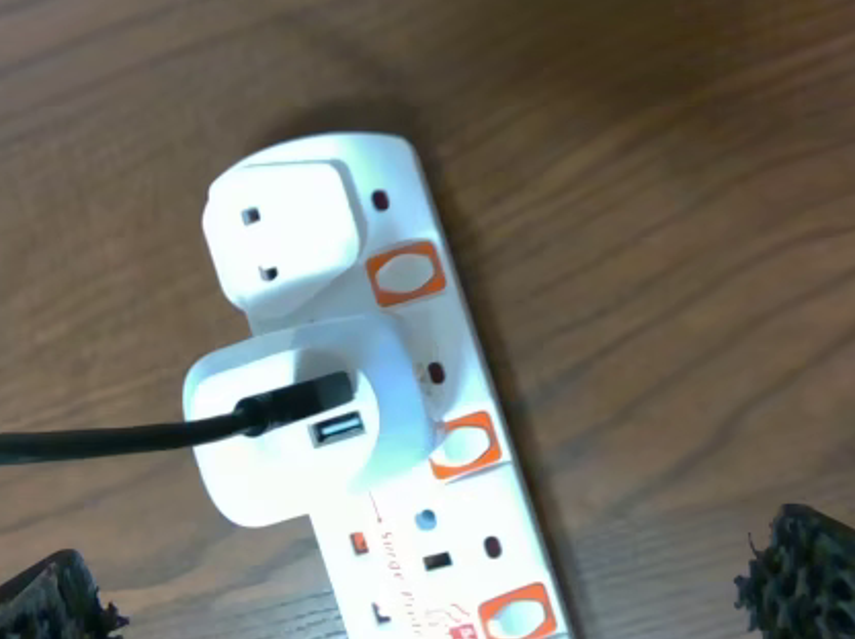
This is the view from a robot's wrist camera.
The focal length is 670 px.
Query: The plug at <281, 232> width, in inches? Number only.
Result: 1.9
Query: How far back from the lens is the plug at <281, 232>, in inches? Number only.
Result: 8.0
